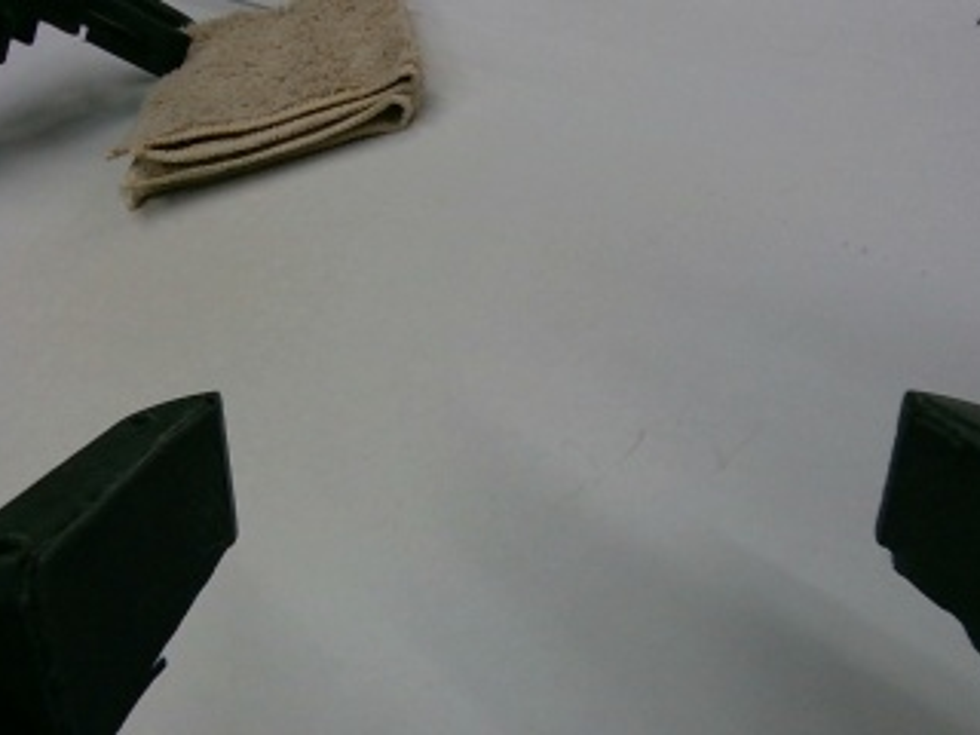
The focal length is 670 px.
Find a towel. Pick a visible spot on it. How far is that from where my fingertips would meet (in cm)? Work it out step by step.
Where the fingertips would meet: pixel (543, 418), depth ≈ 11.2 cm
Towel: pixel (295, 81), depth ≈ 27.5 cm
Ahead = object depth - fingertip depth = 27.5 - 11.2 = 16.3 cm
Right of the fingertips ≈ -9.0 cm
Down from the fingertips ≈ -12.8 cm
Distance = √(ahead² + right² + down²) = √(16.3² + (-9.0)² + (-12.8)²) = 22.6 cm
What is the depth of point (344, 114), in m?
0.257
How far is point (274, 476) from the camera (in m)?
0.170
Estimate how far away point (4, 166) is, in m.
0.324
